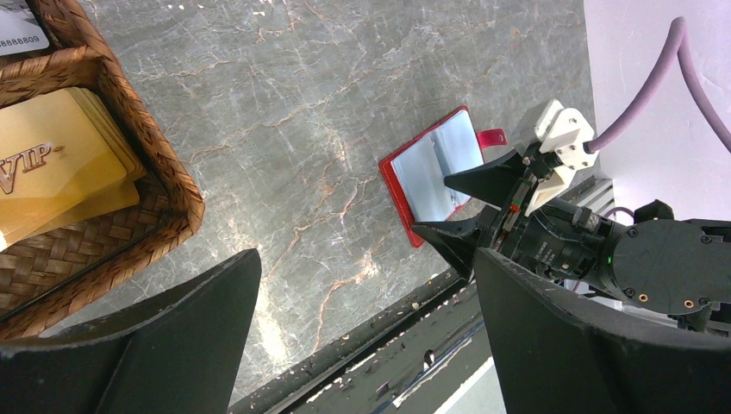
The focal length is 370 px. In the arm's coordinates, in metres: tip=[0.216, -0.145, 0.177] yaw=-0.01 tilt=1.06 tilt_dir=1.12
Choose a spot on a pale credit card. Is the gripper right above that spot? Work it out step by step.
Pale credit card: pixel (23, 38)
Spot straight below the gripper: (232, 236)
Gap right in the picture ≈ -0.115 m
Gap up in the picture ≈ 0.107 m
Picture right, in the arm's axes = (cos(yaw), sin(yaw)) = (cos(-0.01), sin(-0.01)) = (1.000, -0.010)
Picture up, in the arm's axes = (-sin(yaw), cos(yaw)) = (0.010, 1.000)
Move = gap right × picture right + gap up × picture up = -0.115 × (1.000, -0.010) + 0.107 × (0.010, 1.000) = (-0.114, 0.108) m
Target = tip + move = (0.216, -0.145) + (-0.114, 0.108) = (0.102, -0.037) m
Length of the move = √((-0.114)² + 0.108²) = 0.157 m
Lined up (within 0.02 m)? 0.157 ≥ 0.02, so no
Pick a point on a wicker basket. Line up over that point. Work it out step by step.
Wicker basket: pixel (62, 267)
Spot straight below the gripper: (232, 236)
Gap right in the picture ≈ -0.100 m
Gap up in the picture ≈ -0.015 m
Picture right, in the arm's axes = (cos(yaw), sin(yaw)) = (cos(-0.01), sin(-0.01)) = (1.000, -0.010)
Picture up, in the arm's axes = (-sin(yaw), cos(yaw)) = (0.010, 1.000)
Move = gap right × picture right + gap up × picture up = -0.100 × (1.000, -0.010) + (-0.015) × (0.010, 1.000) = (-0.100, -0.014) m
Target = tip + move = (0.216, -0.145) + (-0.100, -0.014) = (0.116, -0.159) m
Length of the move = √((-0.100)² + (-0.014)²) = 0.101 m
Lined up to begin with (within 0.02 m)? 0.101 ≥ 0.02, so no
